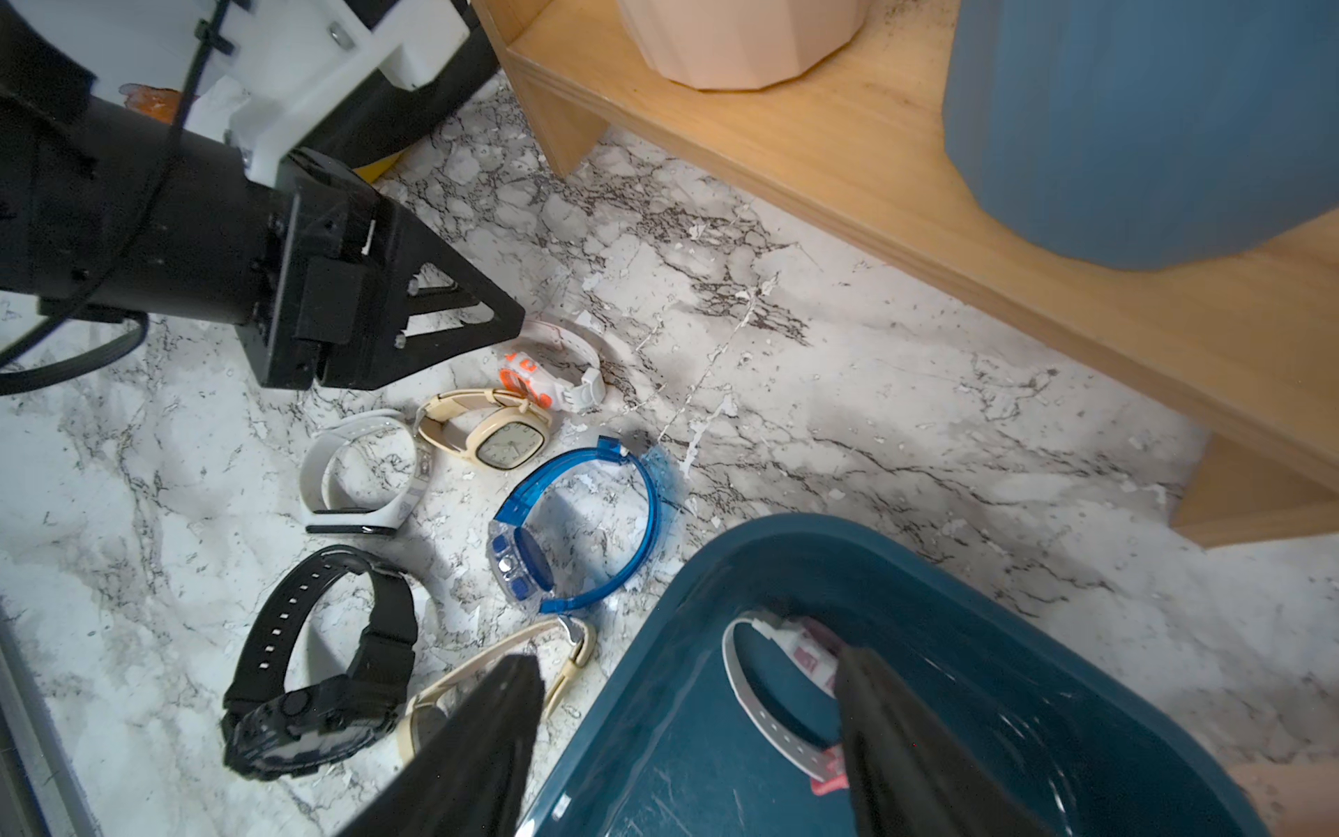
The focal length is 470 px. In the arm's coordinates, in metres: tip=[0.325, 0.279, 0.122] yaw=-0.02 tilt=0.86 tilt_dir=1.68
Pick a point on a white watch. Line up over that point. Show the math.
White watch: pixel (332, 515)
Going straight down, the gripper lands at: (712, 652)
Error right in the image ≈ -0.185 m
Error up in the image ≈ 0.055 m
Image right, in the arm's axes = (cos(yaw), sin(yaw)) = (cos(-0.02), sin(-0.02)) = (1.000, -0.020)
Image up, in the arm's axes = (-sin(yaw), cos(yaw)) = (0.020, 1.000)
Move = error right * image right + error up * image up = -0.185 * (1.000, -0.020) + 0.055 * (0.020, 1.000) = (-0.184, 0.059) m
Goal = tip + move = (0.325, 0.279) + (-0.184, 0.059) = (0.141, 0.338) m
Distance to move = sqrt((-0.184)^2 + 0.059^2) = 0.193 m
Lined up before moving (within 0.02 m)? 0.193 >= 0.02, so no
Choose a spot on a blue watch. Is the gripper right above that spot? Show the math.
Blue watch: pixel (518, 562)
Going straight down, the gripper lands at: (712, 652)
Error right in the image ≈ -0.078 m
Error up in the image ≈ 0.031 m
Image right, in the arm's axes = (cos(yaw), sin(yaw)) = (cos(-0.02), sin(-0.02)) = (1.000, -0.020)
Image up, in the arm's axes = (-sin(yaw), cos(yaw)) = (0.020, 1.000)
Move = error right * image right + error up * image up = -0.078 * (1.000, -0.020) + 0.031 * (0.020, 1.000) = (-0.077, 0.033) m
Goal = tip + move = (0.325, 0.279) + (-0.077, 0.033) = (0.248, 0.312) m
Distance to move = sqrt((-0.077)^2 + 0.033^2) = 0.084 m
Lined up (within 0.02 m)? 0.084 >= 0.02, so no
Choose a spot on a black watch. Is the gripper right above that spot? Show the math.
Black watch: pixel (286, 730)
Going straight down, the gripper lands at: (712, 652)
Error right in the image ≈ -0.153 m
Error up in the image ≈ -0.024 m
Image right, in the arm's axes = (cos(yaw), sin(yaw)) = (cos(-0.02), sin(-0.02)) = (1.000, -0.020)
Image up, in the arm's axes = (-sin(yaw), cos(yaw)) = (0.020, 1.000)
Move = error right * image right + error up * image up = -0.153 * (1.000, -0.020) + (-0.024) * (0.020, 1.000) = (-0.153, -0.021) m
Goal = tip + move = (0.325, 0.279) + (-0.153, -0.021) = (0.172, 0.258) m
Distance to move = sqrt((-0.153)^2 + (-0.021)^2) = 0.154 m
Lined up (within 0.02 m)? 0.154 >= 0.02, so no
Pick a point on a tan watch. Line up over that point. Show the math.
Tan watch: pixel (509, 437)
Going straight down, the gripper lands at: (712, 652)
Error right in the image ≈ -0.094 m
Error up in the image ≈ 0.087 m
Image right, in the arm's axes = (cos(yaw), sin(yaw)) = (cos(-0.02), sin(-0.02)) = (1.000, -0.020)
Image up, in the arm's axes = (-sin(yaw), cos(yaw)) = (0.020, 1.000)
Move = error right * image right + error up * image up = -0.094 * (1.000, -0.020) + 0.087 * (0.020, 1.000) = (-0.092, 0.089) m
Goal = tip + move = (0.325, 0.279) + (-0.092, 0.089) = (0.233, 0.368) m
Distance to move = sqrt((-0.092)^2 + 0.089^2) = 0.128 m
Lined up before moving (within 0.02 m)? 0.128 >= 0.02, so no
